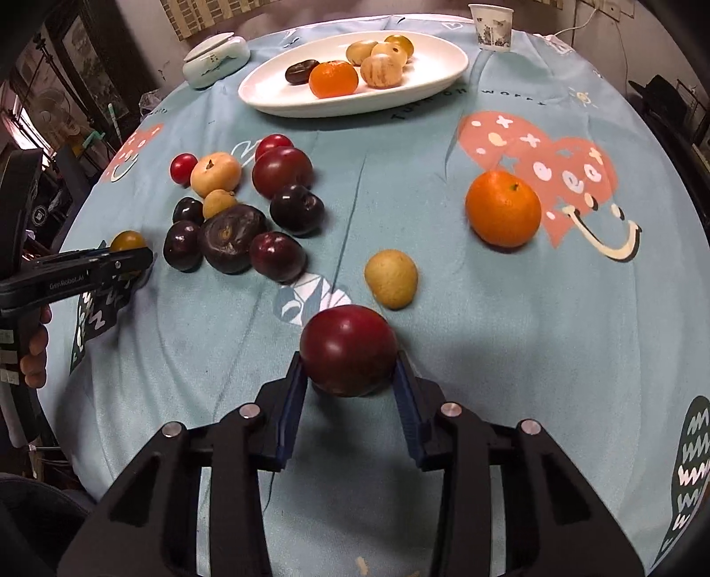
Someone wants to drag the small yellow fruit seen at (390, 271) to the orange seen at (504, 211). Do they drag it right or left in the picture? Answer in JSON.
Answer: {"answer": "right"}
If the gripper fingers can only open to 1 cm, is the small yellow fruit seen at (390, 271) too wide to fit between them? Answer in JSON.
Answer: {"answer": true}
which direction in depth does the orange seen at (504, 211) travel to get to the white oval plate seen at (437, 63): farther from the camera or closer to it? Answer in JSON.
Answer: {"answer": "farther"}
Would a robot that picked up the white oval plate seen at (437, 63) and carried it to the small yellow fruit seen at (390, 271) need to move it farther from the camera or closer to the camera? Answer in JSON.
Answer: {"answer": "closer"}
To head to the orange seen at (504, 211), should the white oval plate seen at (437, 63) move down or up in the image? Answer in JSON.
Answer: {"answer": "down"}
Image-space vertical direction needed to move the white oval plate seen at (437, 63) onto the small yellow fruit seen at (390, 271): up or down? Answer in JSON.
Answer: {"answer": "down"}
